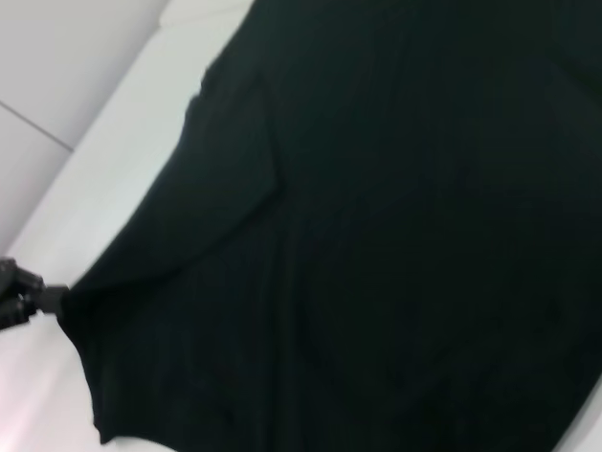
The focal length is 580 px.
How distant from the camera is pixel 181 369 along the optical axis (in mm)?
397

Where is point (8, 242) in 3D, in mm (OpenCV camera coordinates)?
(-401, 23, 805)

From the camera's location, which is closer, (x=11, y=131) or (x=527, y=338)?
(x=527, y=338)

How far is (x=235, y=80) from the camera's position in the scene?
22.29 inches

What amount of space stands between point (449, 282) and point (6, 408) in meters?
0.437

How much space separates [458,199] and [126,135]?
48.0 cm

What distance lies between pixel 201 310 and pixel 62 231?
32.2 cm

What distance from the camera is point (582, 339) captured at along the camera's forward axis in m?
0.241

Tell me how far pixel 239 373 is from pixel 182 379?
2.19 inches

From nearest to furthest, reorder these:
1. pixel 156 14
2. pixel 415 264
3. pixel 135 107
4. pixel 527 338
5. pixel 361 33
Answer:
pixel 527 338 → pixel 415 264 → pixel 361 33 → pixel 135 107 → pixel 156 14

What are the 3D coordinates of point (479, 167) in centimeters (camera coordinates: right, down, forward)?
(9.8, -3.2, 32.0)

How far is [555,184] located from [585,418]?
4.42 inches

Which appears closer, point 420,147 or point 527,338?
point 527,338

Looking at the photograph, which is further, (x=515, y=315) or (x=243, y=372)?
(x=243, y=372)

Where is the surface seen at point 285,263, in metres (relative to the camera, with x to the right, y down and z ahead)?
(-0.010, 0.025, 0.381)

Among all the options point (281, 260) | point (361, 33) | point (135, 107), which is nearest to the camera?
point (281, 260)

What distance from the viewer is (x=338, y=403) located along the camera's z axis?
0.980 ft

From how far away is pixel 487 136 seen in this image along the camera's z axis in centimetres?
32.8

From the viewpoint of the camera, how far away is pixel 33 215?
76.1cm

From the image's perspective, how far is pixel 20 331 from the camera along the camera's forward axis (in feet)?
1.954

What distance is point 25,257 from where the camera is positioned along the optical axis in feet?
2.292

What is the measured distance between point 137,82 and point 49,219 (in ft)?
0.674

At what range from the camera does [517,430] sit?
238mm
